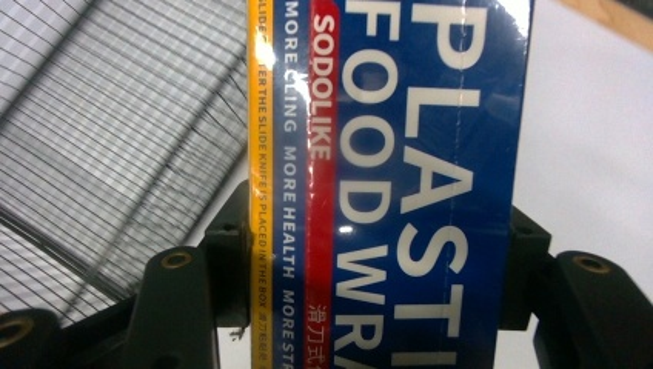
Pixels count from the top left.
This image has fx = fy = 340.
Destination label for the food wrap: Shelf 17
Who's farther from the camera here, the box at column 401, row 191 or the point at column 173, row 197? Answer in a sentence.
Of the box at column 401, row 191 and the point at column 173, row 197, the more distant from the viewpoint is the point at column 173, row 197.
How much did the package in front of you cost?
I can't tell what it cost from this photo.
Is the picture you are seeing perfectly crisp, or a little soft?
It's a little soft and grainy, though the large lettering is still readable.
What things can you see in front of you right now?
I can see a blue, red and yellow box of plastic food wrap, dark gripper fingers, a wire mesh or rack, and a white surface.
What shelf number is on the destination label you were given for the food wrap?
The label says shelf 17.
